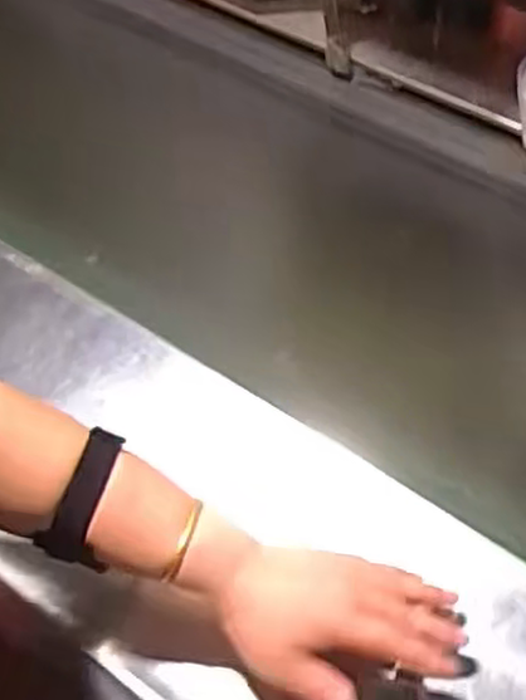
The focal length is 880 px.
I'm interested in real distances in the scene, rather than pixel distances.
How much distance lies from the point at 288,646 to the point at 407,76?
72.1 cm

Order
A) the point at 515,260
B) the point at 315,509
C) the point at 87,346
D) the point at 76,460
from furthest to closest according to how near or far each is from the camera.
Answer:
the point at 515,260
the point at 87,346
the point at 315,509
the point at 76,460

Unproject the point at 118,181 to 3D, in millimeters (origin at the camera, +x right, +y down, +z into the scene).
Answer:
(-169, -200, 1047)

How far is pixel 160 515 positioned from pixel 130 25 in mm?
794

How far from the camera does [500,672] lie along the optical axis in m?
0.613

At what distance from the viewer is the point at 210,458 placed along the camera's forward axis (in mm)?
732

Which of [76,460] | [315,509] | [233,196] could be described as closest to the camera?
[76,460]

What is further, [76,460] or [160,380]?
[160,380]

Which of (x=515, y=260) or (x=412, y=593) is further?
(x=515, y=260)

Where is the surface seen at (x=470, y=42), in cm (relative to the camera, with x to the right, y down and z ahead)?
(27.9, -41.6, 113.9)

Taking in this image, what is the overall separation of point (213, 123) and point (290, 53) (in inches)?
5.58

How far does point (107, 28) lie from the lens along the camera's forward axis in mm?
1150

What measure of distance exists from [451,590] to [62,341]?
1.257ft

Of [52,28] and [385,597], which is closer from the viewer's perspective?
[385,597]

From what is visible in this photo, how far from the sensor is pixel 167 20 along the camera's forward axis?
114.2 centimetres

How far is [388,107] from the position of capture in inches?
40.43

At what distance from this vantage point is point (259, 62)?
1.095m

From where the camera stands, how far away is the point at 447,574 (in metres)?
0.648

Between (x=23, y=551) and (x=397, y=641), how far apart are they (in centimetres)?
27.9

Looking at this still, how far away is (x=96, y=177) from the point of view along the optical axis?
3.492ft

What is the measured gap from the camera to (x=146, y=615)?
2.173 feet

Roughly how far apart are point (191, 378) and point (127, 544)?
226 mm

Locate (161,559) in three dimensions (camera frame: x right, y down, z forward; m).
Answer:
(-0.060, 0.126, 0.557)
